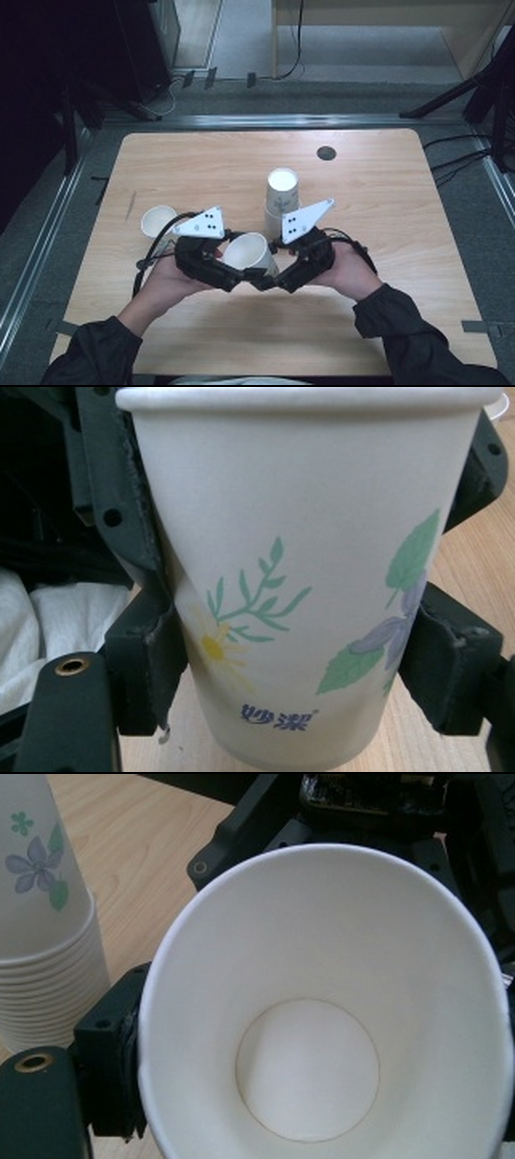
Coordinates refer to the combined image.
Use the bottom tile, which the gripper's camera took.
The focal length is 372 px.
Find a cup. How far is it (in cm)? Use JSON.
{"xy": [326, 1021], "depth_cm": 11.7}
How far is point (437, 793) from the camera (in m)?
0.131
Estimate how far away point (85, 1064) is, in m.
0.068
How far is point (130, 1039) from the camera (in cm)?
7.1
